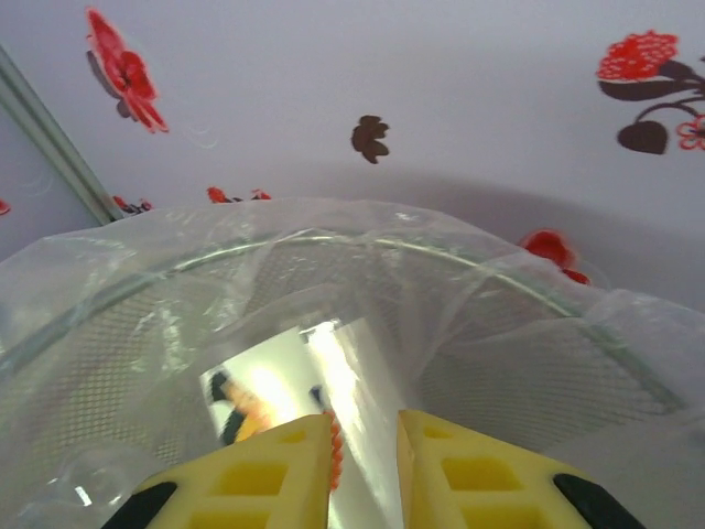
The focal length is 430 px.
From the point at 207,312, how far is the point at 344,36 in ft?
0.649

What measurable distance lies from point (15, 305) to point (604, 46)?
0.282 meters

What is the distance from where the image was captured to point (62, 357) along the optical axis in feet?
0.531

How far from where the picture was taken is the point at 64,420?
6.57 inches

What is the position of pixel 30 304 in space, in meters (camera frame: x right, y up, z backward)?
(-0.118, -0.014, -0.154)

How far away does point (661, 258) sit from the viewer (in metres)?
0.280

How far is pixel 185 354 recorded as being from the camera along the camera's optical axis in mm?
187

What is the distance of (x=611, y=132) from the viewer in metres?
0.239

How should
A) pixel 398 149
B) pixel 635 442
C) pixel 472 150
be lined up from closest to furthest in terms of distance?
pixel 635 442 → pixel 472 150 → pixel 398 149

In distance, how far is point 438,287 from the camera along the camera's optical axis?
0.168m

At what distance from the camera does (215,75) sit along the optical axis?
354 millimetres

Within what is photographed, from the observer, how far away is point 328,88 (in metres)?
0.309

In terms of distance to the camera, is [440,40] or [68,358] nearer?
[68,358]

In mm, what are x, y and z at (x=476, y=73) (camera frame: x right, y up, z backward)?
(71, 113, -252)

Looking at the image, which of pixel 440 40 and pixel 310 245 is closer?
pixel 310 245

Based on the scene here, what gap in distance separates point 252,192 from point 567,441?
37.2cm

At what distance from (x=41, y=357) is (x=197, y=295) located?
2.33 inches

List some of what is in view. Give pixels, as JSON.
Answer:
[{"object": "clear bottle", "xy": [297, 375]}]
